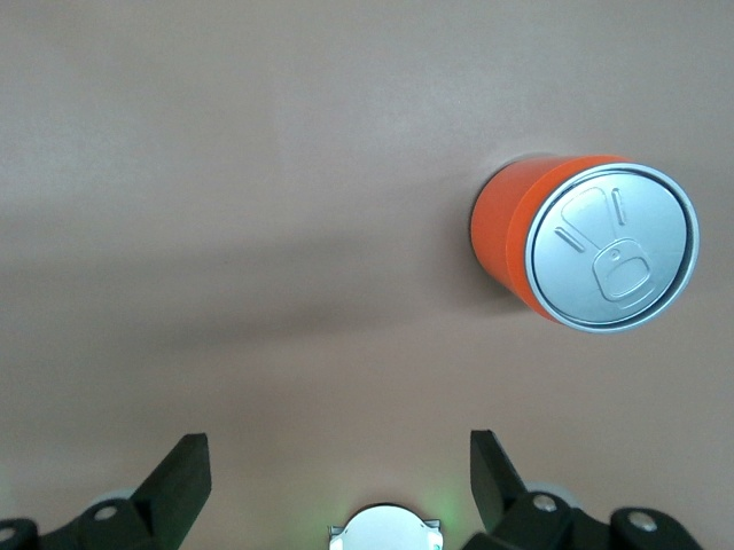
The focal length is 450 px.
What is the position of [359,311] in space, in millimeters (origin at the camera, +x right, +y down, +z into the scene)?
(-15, 50, 644)

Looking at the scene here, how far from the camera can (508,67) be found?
565 millimetres

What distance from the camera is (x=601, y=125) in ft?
1.907

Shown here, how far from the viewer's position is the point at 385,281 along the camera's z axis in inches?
24.96

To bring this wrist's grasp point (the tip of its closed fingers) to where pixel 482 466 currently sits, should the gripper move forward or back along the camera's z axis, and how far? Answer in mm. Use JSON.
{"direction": "back", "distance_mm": 21}

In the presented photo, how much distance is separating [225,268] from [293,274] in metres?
0.096

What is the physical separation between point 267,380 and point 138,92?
436 millimetres

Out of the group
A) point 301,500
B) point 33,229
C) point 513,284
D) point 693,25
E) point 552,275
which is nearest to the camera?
point 552,275

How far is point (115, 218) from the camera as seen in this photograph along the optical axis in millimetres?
613

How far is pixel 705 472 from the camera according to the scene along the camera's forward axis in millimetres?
702

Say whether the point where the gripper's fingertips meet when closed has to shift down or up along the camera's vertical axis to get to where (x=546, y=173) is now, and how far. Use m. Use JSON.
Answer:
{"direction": "up", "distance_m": 0.164}

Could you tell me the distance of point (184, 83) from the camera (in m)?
0.571

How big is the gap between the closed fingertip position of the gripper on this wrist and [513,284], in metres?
0.361

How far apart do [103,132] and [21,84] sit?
0.114m

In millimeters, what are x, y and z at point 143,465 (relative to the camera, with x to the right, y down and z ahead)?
(-364, 305, 708)

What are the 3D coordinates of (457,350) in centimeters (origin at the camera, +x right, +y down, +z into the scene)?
(12.9, 10.9, 65.8)

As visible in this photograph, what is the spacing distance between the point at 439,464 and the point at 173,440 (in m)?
0.423

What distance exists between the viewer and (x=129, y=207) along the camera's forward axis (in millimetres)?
609

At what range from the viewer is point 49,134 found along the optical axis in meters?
0.586

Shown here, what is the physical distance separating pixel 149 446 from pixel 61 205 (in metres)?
0.387

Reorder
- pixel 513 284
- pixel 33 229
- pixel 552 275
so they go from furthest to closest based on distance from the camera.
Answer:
pixel 33 229 → pixel 513 284 → pixel 552 275

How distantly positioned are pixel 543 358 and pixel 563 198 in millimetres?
322

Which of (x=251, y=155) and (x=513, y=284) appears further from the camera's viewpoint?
(x=251, y=155)

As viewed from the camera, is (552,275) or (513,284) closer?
(552,275)

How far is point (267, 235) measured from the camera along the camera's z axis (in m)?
0.618

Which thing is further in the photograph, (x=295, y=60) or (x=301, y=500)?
(x=301, y=500)

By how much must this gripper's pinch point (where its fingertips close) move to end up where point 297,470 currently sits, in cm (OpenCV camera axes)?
(-10.5, 25.1, 54.6)
